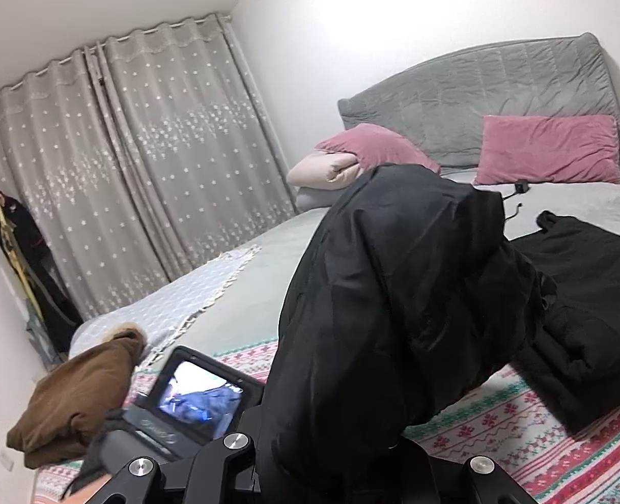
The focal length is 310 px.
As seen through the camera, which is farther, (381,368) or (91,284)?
(91,284)

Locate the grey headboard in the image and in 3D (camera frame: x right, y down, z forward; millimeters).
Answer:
(479, 90), at (798, -805, 1200)

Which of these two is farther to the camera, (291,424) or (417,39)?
(417,39)

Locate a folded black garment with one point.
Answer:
(612, 314)

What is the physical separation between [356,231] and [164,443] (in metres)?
0.171

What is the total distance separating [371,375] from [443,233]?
3.4cm

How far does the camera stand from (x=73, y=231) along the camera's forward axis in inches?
74.06

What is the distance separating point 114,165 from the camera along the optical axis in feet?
6.741

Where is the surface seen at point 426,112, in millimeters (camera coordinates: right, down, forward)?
(621, -778, 1503)

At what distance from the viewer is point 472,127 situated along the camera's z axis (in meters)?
1.338

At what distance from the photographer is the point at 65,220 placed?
1841 millimetres

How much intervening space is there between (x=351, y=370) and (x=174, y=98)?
2.805 metres

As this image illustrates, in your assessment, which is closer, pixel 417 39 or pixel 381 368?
pixel 381 368

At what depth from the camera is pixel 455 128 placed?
4.638ft

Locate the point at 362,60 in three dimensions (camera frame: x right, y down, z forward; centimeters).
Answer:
(35.2, -132.4, 183.6)

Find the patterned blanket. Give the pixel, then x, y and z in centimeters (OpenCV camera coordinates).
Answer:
(540,452), at (17.5, 14.0, 14.9)

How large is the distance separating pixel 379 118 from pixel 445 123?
461 millimetres

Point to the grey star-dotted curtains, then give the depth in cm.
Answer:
(133, 162), 211.2 cm

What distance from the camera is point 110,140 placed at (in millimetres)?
2035

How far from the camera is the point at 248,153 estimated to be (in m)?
2.653

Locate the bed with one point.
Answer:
[250, 294]

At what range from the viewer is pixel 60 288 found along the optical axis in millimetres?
1994

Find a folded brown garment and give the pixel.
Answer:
(77, 396)
